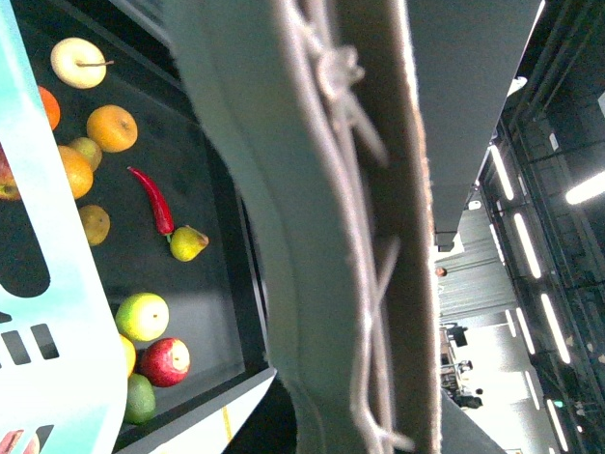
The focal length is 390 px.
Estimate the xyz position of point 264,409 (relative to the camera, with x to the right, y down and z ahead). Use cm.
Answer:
(-0.6, 3.1, 6.6)

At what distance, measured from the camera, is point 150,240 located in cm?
72.9

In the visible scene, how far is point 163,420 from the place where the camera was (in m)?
0.594

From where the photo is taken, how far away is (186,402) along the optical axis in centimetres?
68.7

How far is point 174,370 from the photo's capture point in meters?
0.618

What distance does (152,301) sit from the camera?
62.4 cm

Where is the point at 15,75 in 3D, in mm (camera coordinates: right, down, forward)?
(-133, -70, 178)

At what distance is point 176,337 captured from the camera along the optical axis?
28.58 inches

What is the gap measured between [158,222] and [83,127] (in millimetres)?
211

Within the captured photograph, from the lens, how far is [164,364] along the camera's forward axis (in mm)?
610

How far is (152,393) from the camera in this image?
589 mm

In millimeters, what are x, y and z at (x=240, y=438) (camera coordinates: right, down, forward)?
(-9, 32, 58)

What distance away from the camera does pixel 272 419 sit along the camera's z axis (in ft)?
0.197

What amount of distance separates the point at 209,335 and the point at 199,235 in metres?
0.218
